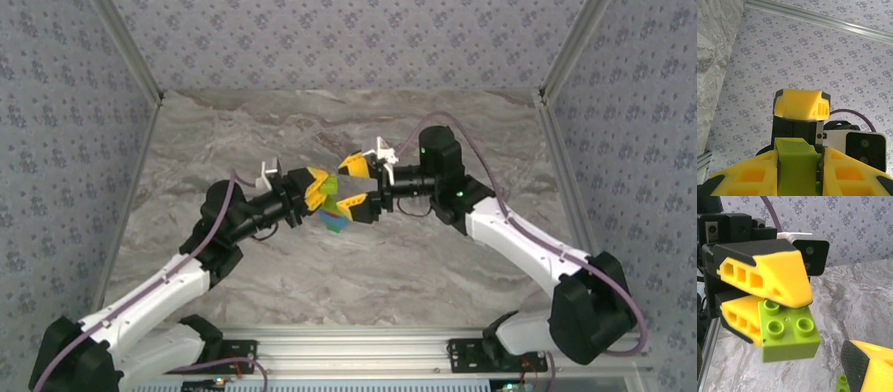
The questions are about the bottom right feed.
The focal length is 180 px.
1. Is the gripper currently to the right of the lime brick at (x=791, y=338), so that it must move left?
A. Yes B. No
B
